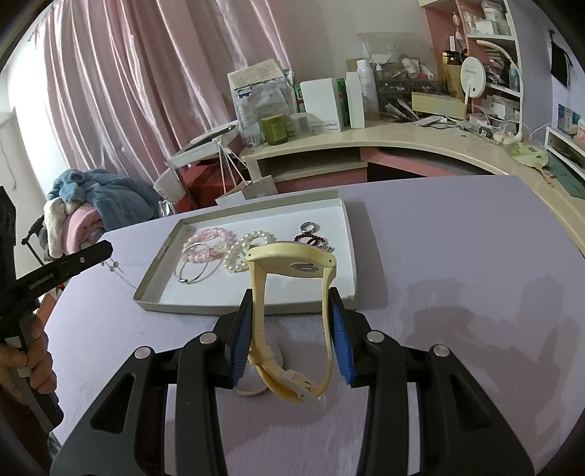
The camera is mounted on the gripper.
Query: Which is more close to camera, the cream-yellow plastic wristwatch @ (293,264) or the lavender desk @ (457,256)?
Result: cream-yellow plastic wristwatch
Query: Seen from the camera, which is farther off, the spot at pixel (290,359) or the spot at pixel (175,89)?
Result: spot at pixel (175,89)
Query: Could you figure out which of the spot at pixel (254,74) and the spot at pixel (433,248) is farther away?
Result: spot at pixel (254,74)
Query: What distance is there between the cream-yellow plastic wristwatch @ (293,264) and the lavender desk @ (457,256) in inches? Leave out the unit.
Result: 8.7
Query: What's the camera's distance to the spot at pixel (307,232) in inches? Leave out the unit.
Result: 12.1
